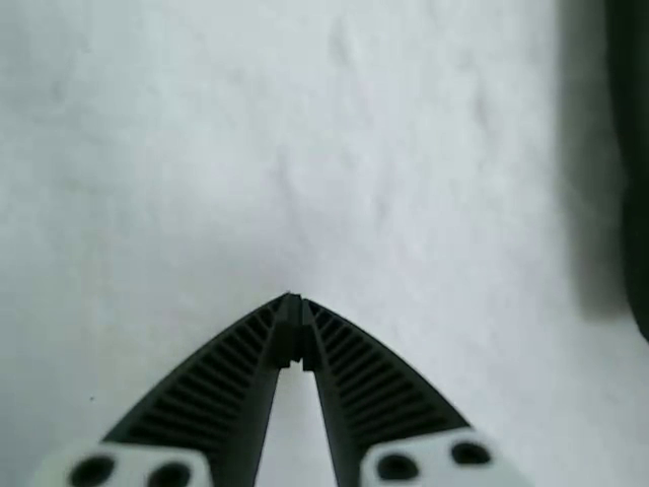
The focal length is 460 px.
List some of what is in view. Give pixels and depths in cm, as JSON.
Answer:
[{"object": "black shirt", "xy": [634, 153], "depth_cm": 12.3}]

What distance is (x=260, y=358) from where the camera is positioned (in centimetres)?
10.3

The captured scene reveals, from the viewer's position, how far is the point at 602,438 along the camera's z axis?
0.422 feet

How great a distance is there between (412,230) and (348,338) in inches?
1.56

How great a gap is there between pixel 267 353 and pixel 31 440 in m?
0.094

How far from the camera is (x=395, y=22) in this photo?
0.422 feet

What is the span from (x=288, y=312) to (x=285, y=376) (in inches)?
1.06

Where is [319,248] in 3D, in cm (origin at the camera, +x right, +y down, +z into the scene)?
(-0.1, 0.1, 13.3)

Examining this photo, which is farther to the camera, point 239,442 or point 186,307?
point 186,307

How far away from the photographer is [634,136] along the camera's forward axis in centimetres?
12.3

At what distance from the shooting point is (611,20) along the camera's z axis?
124 millimetres

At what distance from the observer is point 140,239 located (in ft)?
0.451

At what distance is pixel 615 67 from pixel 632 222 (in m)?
0.042

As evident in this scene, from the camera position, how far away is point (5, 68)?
0.139 m

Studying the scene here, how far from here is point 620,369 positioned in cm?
12.8

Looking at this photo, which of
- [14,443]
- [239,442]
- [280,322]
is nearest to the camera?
[239,442]

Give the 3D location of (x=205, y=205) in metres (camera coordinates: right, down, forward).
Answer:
(-0.035, -0.011, 0.135)
